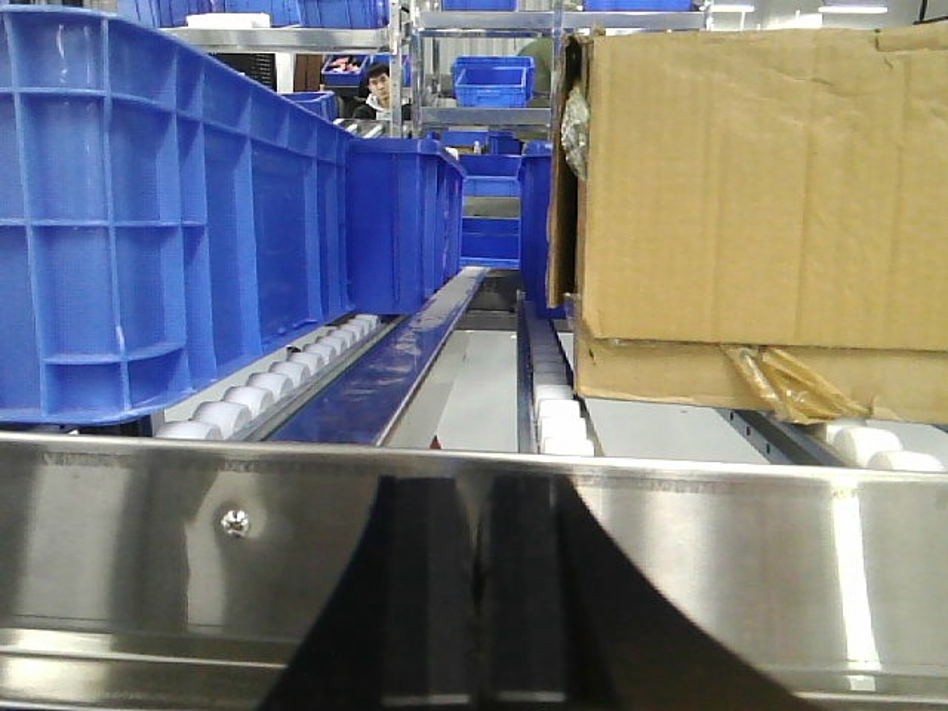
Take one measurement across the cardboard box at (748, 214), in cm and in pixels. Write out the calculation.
Physical size ≈ 18.6 cm
Opposite edges: (748, 33), (748, 406)
Size in the image = 406 - 33 = 373 px
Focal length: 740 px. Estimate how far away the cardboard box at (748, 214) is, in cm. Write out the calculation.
Depth = focal length × physical size / size in the image = 740 × 18.6 / 373 = 36.9 cm
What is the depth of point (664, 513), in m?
0.228
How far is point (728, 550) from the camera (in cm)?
22.9
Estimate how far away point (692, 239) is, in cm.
37.6
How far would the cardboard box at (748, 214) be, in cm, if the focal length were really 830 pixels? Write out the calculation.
Depth = focal length × physical size / size in the image = 830 × 18.6 / 373 = 41.4 cm
